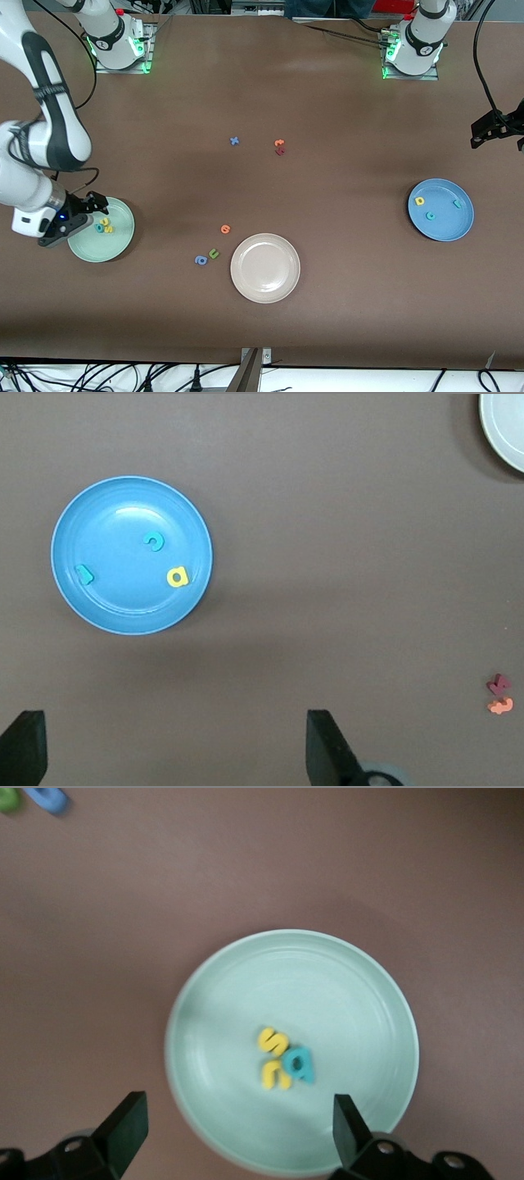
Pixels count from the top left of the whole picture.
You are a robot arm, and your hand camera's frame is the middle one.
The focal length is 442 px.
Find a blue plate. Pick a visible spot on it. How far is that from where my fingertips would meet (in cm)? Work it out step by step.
Where the fingertips would meet: at (178, 718), depth: about 16.4 cm
Blue plate: at (124, 518), depth: about 55.6 cm
Forward = object depth - fingertip depth = 55.6 - 16.4 = 39.2 cm
Right of the fingertips: about -9.2 cm
Down from the fingertips: about -10.5 cm
Distance = sqrt(forward^2 + right^2 + down^2) = sqrt(39.2^2 + (-9.2)^2 + (-10.5)^2) = 41.6 cm
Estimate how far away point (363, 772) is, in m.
0.111
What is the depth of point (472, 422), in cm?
55.1
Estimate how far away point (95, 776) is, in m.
0.603
